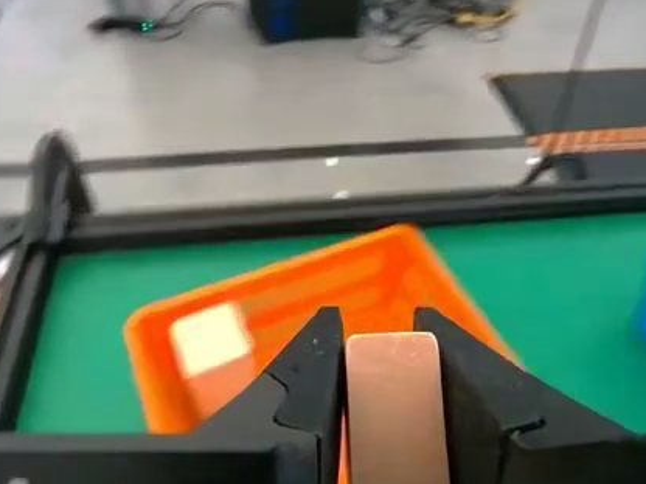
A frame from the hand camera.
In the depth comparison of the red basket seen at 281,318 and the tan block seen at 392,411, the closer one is the tan block.
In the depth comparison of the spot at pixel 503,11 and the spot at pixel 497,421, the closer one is the spot at pixel 497,421.
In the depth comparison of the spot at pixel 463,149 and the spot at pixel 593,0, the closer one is the spot at pixel 463,149.
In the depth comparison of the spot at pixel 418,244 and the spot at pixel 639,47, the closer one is the spot at pixel 418,244.
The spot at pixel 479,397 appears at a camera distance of 6.6 centimeters.
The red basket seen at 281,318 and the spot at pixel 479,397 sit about 21.2 centimeters from each other.
